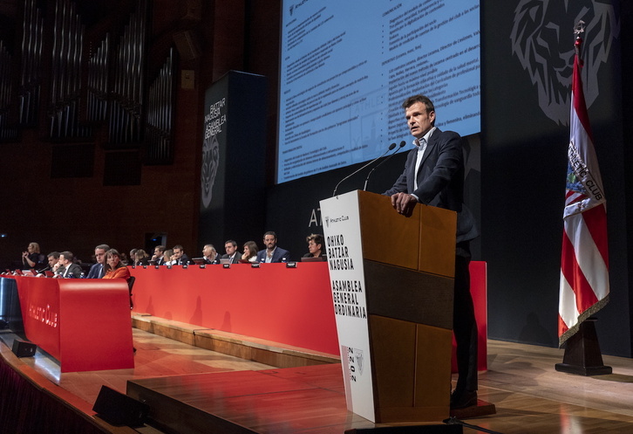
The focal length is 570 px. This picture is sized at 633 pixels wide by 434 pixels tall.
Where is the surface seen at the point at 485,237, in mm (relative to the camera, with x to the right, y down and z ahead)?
(1439, 171, 4879)

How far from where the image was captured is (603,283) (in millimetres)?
3217

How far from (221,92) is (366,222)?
7657 millimetres

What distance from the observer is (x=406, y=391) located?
179cm

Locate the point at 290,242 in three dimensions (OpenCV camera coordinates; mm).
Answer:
(-379, 372, 8422)

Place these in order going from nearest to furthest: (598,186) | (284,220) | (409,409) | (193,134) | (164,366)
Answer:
(409,409)
(598,186)
(164,366)
(284,220)
(193,134)

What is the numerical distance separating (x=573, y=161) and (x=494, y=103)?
153 centimetres

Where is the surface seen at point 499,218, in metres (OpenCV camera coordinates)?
(1.51, 0.01, 4.74)

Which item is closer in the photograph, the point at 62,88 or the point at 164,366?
the point at 164,366

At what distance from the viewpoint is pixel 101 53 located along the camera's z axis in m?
12.3

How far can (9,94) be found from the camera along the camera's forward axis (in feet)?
40.9

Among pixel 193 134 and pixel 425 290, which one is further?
pixel 193 134

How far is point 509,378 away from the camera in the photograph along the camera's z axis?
9.57ft

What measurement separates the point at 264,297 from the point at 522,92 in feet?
8.67

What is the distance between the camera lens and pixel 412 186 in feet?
7.25

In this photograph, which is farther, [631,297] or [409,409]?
[631,297]

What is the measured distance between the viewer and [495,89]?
15.7 ft

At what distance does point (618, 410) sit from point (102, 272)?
4.61 metres

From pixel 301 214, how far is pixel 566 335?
5.16 metres

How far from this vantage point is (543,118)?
173 inches

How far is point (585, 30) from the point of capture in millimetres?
4125

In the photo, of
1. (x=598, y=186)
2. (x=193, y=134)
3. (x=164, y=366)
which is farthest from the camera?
(x=193, y=134)

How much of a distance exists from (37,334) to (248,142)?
15.9ft
